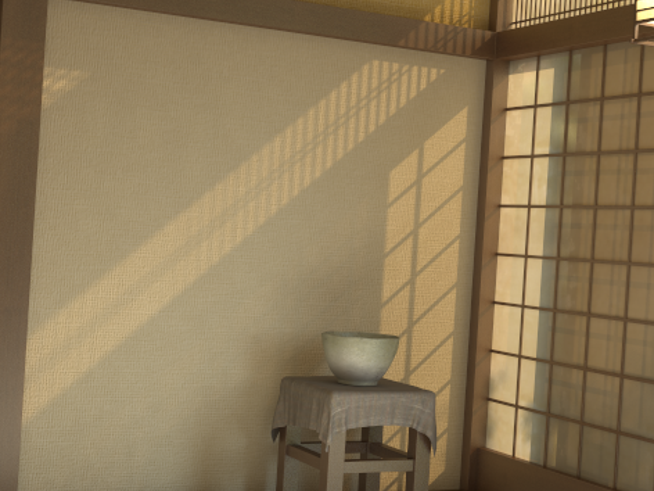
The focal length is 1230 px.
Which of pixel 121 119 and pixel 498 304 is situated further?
pixel 498 304

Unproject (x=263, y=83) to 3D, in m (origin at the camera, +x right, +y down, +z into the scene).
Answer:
(-0.30, -0.77, 5.82)

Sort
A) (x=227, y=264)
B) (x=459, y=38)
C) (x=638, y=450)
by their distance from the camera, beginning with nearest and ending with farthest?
1. (x=638, y=450)
2. (x=227, y=264)
3. (x=459, y=38)

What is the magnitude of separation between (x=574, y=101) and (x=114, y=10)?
2190mm

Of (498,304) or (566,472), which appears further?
(498,304)

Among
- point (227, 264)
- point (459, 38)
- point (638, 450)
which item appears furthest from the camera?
point (459, 38)

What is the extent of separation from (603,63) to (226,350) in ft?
7.23

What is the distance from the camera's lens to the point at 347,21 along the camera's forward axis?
19.4 ft

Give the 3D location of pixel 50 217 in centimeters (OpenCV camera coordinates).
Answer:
(-121, -12, 538)

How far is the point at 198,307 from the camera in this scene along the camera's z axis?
5.71m

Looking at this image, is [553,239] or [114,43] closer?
[114,43]

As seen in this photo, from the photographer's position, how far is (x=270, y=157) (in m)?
5.85

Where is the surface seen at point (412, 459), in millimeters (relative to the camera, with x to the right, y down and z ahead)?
(382, 958, 5509)

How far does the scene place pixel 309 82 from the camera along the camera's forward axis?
5.92 metres

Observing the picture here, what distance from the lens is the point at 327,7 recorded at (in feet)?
19.3

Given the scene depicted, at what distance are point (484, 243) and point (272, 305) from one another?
1.20 metres

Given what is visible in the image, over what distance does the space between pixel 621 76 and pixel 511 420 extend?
180 centimetres

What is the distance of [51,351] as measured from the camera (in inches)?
213

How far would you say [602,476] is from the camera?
18.2 ft

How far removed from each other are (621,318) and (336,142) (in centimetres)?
160

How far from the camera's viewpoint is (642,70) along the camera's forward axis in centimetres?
544

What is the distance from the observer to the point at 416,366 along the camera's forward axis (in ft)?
20.5

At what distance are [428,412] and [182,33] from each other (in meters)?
2.05
